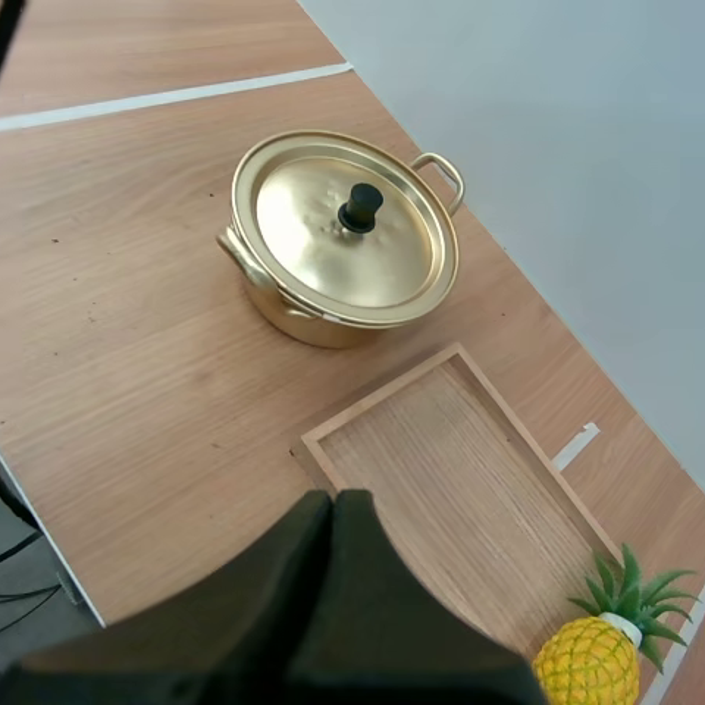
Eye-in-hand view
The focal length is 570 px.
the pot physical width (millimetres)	165
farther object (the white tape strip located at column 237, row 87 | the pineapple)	white tape strip
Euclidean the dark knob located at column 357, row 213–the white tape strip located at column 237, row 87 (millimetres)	241
